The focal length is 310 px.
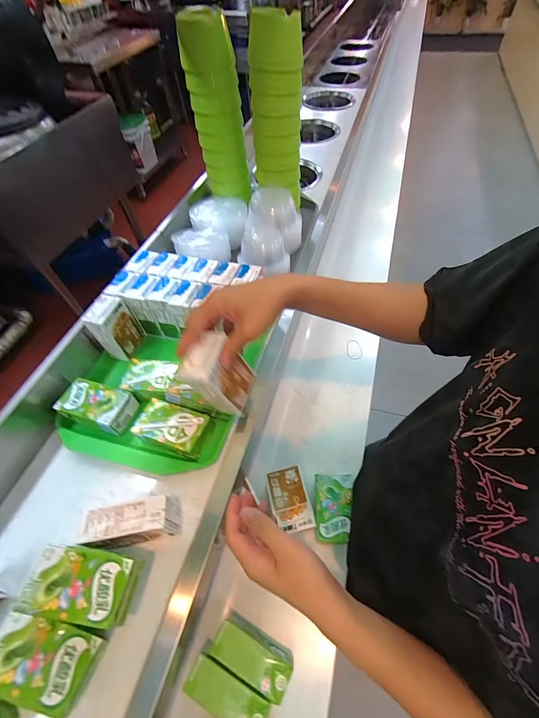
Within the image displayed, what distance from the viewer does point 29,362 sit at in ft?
6.11

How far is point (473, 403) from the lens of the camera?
257 mm

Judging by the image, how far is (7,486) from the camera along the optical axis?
54.4 cm

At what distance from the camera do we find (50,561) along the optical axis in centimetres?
36.3

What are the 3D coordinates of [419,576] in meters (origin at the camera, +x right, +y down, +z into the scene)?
(0.139, 0.200, 0.266)

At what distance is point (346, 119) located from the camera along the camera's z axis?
4.433 feet

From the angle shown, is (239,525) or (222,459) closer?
(239,525)

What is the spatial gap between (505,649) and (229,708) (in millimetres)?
376

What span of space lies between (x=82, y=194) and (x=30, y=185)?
0.27 meters

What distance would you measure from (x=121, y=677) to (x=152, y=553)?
12.5 cm

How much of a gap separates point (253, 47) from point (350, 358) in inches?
24.74

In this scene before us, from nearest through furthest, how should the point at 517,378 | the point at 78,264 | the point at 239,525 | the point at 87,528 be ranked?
the point at 517,378 < the point at 239,525 < the point at 87,528 < the point at 78,264

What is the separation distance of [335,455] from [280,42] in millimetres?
785

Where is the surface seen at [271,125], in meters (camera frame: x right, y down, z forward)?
(0.010, -0.495, 0.700)

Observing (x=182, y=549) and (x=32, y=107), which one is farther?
(x=32, y=107)

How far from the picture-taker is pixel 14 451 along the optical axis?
0.55 m

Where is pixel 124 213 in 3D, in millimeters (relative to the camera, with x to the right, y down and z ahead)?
(-879, -886, 2068)

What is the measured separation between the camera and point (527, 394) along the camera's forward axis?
209mm

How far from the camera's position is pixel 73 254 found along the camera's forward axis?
6.161 ft

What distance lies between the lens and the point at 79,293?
6.840 ft

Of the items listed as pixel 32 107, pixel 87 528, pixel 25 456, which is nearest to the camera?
pixel 87 528

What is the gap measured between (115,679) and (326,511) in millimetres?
332

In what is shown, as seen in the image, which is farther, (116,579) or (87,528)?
(87,528)
